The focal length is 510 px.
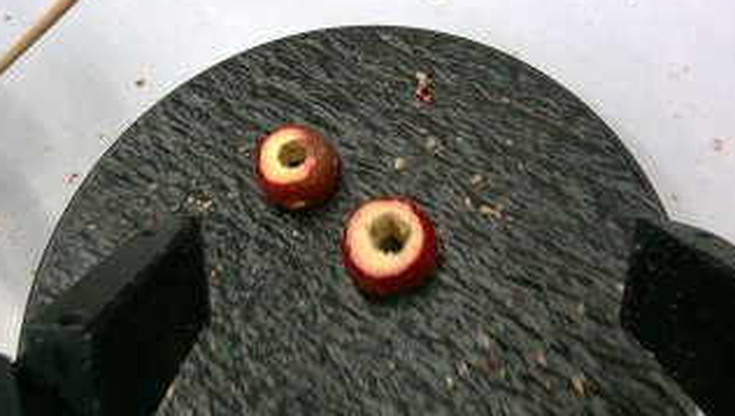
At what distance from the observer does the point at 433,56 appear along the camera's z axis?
0.624 feet

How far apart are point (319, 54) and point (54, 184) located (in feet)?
0.43

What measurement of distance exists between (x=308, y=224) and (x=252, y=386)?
57 mm

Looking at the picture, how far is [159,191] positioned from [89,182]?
2.6 cm

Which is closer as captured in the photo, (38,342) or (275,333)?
(38,342)

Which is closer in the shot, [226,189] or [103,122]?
[226,189]

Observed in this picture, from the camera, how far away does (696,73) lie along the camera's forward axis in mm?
192

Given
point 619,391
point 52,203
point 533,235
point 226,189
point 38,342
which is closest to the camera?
point 38,342

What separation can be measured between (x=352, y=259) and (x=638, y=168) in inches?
3.67

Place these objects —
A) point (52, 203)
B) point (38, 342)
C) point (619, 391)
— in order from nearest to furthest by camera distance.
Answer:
1. point (38, 342)
2. point (619, 391)
3. point (52, 203)

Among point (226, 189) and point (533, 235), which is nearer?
point (533, 235)

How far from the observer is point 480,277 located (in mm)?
164

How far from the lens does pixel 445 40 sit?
0.19 meters

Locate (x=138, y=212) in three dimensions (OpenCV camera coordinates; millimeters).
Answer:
(-86, 2, 189)

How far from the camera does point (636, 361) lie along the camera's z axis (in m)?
0.14

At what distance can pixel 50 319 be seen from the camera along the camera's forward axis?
0.204ft

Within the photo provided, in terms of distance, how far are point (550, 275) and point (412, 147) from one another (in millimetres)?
65

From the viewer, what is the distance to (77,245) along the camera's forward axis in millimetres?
182

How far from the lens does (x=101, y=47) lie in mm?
253

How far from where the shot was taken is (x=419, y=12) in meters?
0.23

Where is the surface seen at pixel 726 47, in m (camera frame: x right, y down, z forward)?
(0.141, -0.063, 0.194)

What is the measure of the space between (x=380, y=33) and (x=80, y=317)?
0.16 metres

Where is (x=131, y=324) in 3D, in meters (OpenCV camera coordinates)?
(-0.032, 0.016, 0.069)
